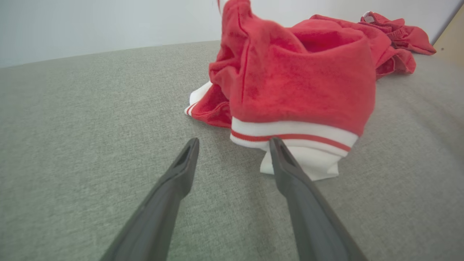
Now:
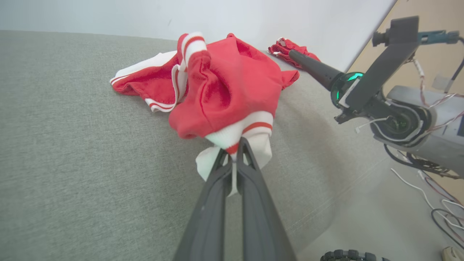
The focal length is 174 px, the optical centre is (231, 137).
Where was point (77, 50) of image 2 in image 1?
[136, 70]
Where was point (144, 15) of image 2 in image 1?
[198, 15]
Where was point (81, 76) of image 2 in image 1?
[145, 109]
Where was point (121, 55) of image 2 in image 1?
[187, 69]
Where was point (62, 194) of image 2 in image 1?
out of view
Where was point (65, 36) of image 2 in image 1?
[121, 54]
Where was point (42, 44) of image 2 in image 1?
[98, 68]
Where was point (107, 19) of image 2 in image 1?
[160, 27]
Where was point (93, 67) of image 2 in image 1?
[158, 92]
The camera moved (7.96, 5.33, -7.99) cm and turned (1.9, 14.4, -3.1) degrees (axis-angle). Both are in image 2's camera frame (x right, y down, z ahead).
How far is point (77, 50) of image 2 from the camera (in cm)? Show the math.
In image 1: (136, 70)
Lens distortion: too large to triangulate
Depth by eye ≈ 26.2 cm
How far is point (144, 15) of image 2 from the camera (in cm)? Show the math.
In image 1: (198, 15)
Lens distortion: too large to triangulate
Depth by eye ≈ 49.4 cm
